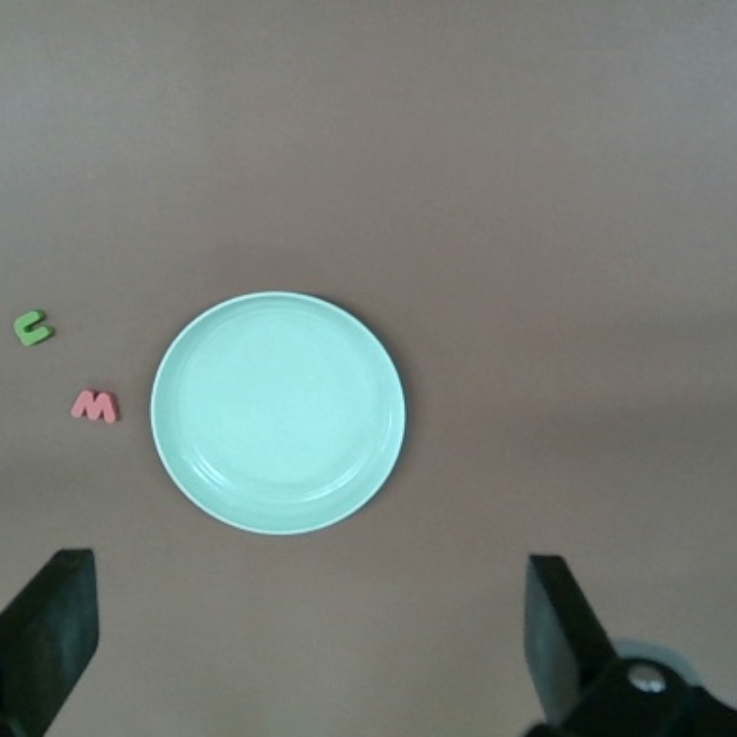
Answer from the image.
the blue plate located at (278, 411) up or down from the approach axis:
down
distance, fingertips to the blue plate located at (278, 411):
431mm
